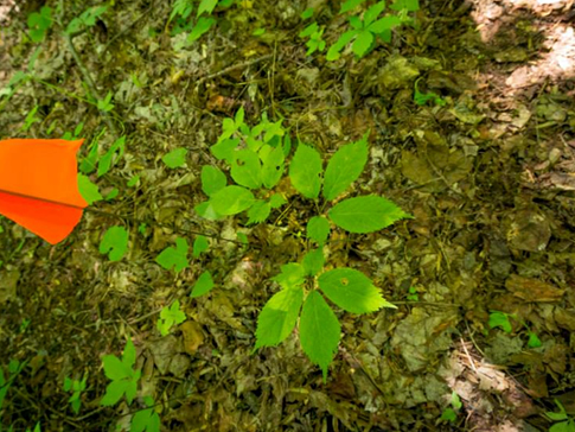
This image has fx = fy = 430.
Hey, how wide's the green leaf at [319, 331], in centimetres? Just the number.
3.6

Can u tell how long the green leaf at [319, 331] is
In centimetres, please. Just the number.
7.8

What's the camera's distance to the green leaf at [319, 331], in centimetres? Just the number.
36.9

